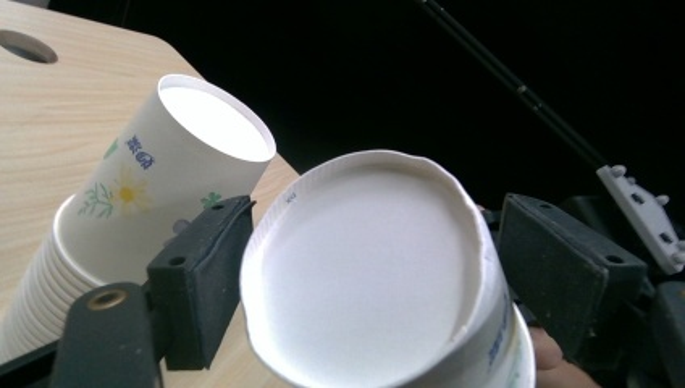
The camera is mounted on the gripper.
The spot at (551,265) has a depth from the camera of 7.8 centimetres.
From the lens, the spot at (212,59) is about 118.9 centimetres away.
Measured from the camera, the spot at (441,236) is 8.4 centimetres away.
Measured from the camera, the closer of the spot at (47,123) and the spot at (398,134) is the spot at (47,123).
